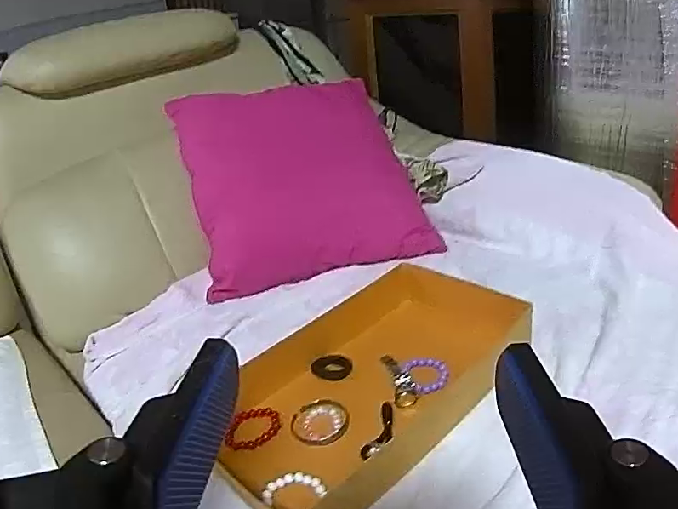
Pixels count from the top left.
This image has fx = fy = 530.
**distance from the box at (413, 311) to the magenta square cushion at (304, 189), in cm? Leave out the unit.**
27.4

**What's the magenta square cushion's width, in cm? Leave out the unit.**
36.0

**Can you tell how far the box is from the camera, in cm? Leave out the unit.**
69.8

